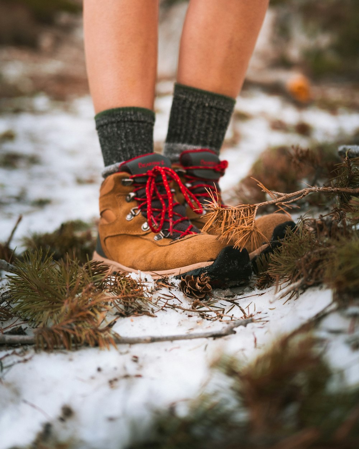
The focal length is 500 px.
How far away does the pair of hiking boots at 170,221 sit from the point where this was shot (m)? roughly 0.883 m
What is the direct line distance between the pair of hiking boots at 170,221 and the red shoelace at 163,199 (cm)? roughly 4.7 cm
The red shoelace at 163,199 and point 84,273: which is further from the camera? the red shoelace at 163,199
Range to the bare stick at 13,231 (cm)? roughly 93.5 cm
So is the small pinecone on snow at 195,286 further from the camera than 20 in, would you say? yes
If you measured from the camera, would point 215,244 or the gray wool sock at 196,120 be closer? point 215,244
